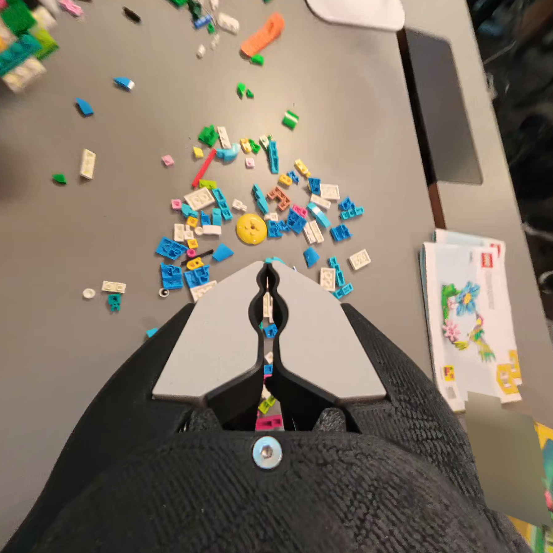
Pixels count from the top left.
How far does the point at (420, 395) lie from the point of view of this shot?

Roughly 6.4 centimeters.

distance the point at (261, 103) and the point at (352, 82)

Just about 14.1 centimeters.

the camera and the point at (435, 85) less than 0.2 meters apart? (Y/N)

N

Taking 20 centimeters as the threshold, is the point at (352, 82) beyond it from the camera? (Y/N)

Y

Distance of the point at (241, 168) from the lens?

26.4 centimeters or so.

